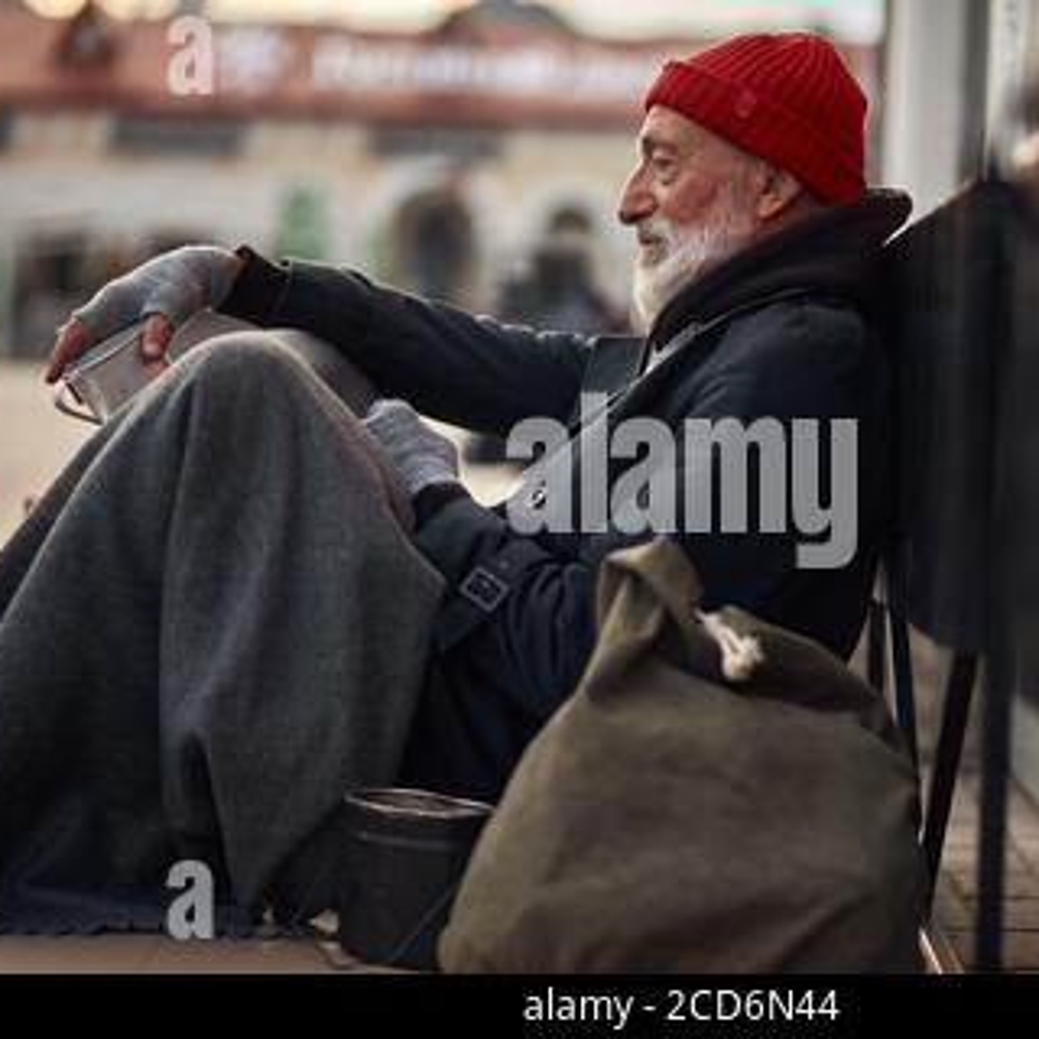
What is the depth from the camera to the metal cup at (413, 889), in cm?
225.4
